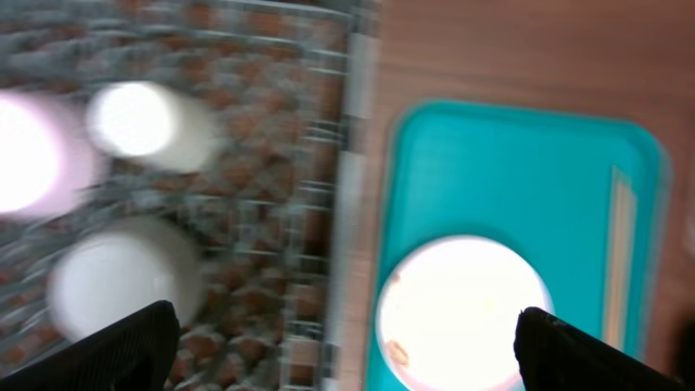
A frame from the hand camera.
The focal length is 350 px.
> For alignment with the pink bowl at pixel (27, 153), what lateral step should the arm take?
left by 0.253 m
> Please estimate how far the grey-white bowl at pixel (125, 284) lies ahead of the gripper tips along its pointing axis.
0.153 m
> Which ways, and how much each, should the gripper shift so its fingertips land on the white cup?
left by 0.152 m / up by 0.009 m / forward by 0.186 m
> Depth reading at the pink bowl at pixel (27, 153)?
0.276 m
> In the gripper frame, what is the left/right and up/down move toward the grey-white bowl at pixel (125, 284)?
left by 0.182 m / down by 0.117 m
